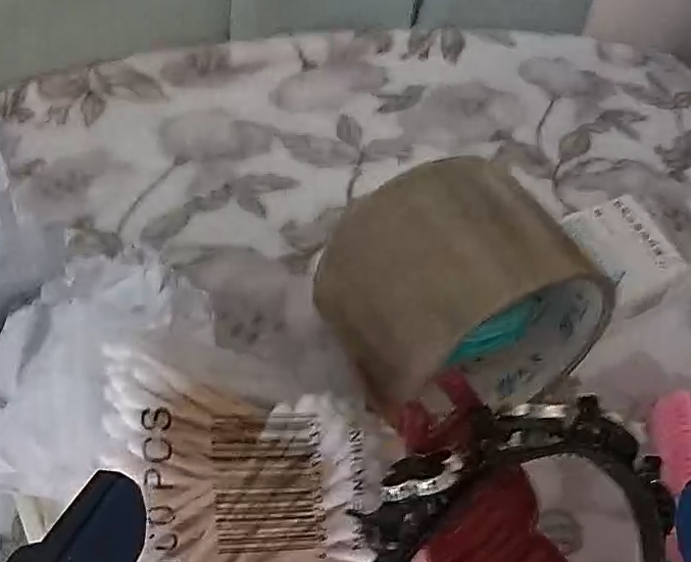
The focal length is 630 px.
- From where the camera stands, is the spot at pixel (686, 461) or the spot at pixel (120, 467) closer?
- the spot at pixel (120, 467)
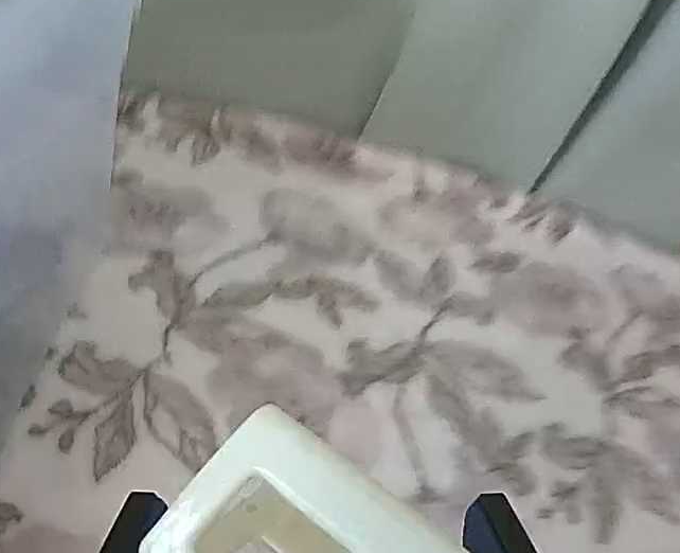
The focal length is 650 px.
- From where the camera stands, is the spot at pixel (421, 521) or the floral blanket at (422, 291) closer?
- the spot at pixel (421, 521)
